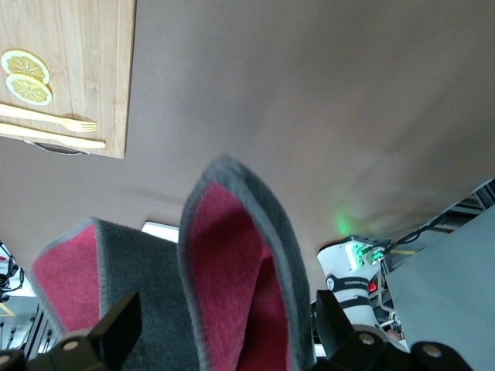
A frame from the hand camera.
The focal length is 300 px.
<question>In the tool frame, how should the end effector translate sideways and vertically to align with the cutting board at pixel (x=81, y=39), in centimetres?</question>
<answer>21.7 cm left, then 23.3 cm up.</answer>
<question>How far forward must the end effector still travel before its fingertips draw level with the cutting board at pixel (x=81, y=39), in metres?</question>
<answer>0.273 m.</answer>
